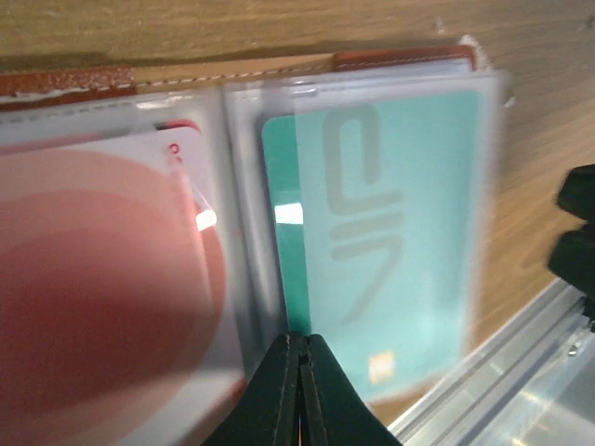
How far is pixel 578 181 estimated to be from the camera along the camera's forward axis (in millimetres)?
108

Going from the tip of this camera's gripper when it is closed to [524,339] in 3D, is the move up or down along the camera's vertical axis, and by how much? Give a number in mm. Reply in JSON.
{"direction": "down", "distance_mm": 35}

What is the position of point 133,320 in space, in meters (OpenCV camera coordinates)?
(-0.030, 0.017, 0.066)

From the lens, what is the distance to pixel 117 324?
0.213 feet

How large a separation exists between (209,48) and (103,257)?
4.4 centimetres

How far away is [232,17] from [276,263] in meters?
0.051

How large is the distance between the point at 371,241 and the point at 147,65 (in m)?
0.063

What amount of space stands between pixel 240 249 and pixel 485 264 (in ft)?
0.428

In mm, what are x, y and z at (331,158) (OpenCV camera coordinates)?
(8, -15, 80)

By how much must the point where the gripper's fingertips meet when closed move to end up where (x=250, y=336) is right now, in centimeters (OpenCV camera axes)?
(-1.1, -0.9, -1.0)

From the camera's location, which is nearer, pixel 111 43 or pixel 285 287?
pixel 111 43

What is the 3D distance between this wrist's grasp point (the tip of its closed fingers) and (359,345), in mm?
19

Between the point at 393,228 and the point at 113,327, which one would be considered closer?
the point at 113,327

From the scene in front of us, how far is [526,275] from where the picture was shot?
0.641 ft

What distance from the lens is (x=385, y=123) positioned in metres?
0.086

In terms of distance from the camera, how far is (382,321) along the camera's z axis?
0.105m

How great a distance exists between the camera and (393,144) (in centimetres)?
8.9

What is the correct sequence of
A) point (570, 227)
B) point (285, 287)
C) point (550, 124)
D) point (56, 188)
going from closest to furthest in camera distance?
point (56, 188)
point (285, 287)
point (550, 124)
point (570, 227)

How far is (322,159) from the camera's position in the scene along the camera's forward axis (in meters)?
0.079

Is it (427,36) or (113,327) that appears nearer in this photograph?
(113,327)

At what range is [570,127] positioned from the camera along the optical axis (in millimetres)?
177

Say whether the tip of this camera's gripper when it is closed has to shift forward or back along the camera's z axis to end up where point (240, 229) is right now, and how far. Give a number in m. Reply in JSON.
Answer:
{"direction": "back", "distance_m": 0.020}

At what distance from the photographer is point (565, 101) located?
0.544 feet

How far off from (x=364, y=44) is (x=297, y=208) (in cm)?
4.7

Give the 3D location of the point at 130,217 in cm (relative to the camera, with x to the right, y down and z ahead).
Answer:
(-2.8, -0.2, 6.1)

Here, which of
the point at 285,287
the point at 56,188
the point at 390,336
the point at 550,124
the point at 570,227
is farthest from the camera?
the point at 570,227
